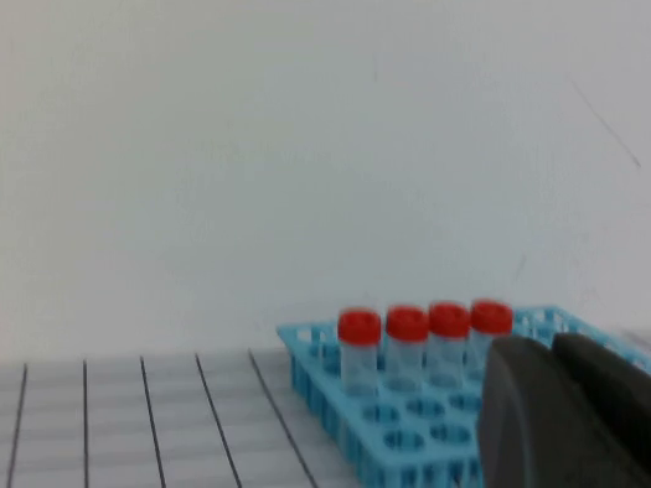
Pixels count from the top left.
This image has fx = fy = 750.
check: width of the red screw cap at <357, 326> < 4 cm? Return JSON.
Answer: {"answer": true}
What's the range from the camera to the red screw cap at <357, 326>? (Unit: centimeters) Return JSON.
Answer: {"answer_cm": 50.4}
